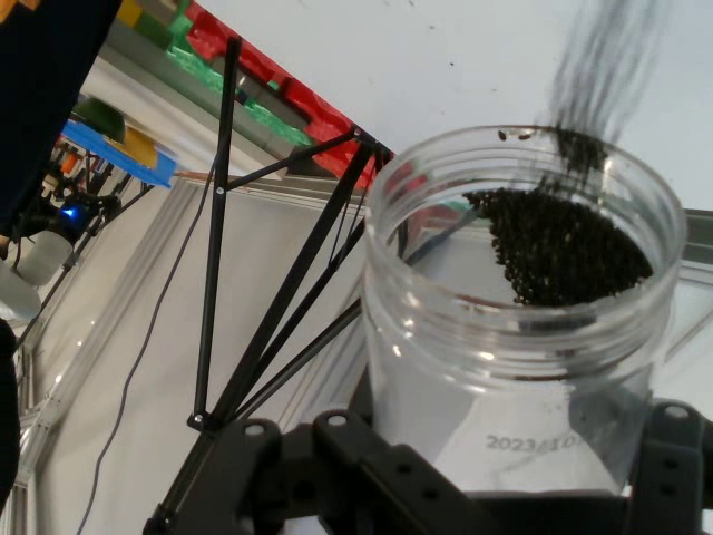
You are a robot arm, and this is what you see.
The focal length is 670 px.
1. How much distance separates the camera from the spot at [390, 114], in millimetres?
I'd say 636 mm.
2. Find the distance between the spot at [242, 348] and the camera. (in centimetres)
That's 153.8 cm.
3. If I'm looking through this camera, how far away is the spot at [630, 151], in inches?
Roughly 18.2 in.
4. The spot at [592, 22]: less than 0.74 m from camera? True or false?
true
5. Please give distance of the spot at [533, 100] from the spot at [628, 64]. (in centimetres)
Looks like 10.0 cm.
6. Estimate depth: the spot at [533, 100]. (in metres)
Depth: 0.471 m.
